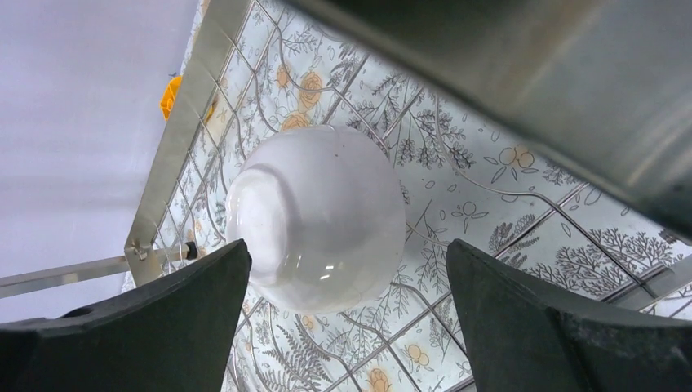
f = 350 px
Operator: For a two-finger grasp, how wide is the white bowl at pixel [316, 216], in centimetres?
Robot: It measures about 9.6 centimetres.
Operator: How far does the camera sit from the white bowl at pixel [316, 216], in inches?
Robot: I'd estimate 6.3 inches.
